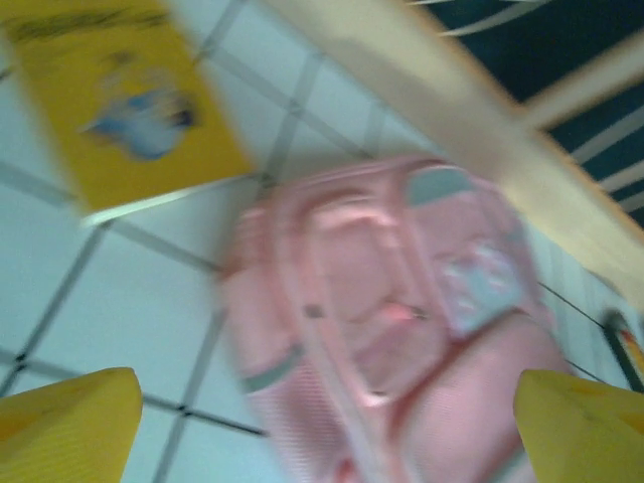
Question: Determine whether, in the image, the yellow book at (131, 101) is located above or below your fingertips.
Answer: above

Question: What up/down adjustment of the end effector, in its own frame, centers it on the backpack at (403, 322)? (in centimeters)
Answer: down 14 centimeters

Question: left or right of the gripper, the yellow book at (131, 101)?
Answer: left

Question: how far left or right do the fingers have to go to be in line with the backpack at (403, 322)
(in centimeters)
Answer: right 7 centimeters

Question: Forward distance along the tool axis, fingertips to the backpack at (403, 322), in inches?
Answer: 8 inches

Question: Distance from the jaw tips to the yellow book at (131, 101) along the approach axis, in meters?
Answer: 0.24 meters

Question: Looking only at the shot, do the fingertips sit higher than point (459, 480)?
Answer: yes

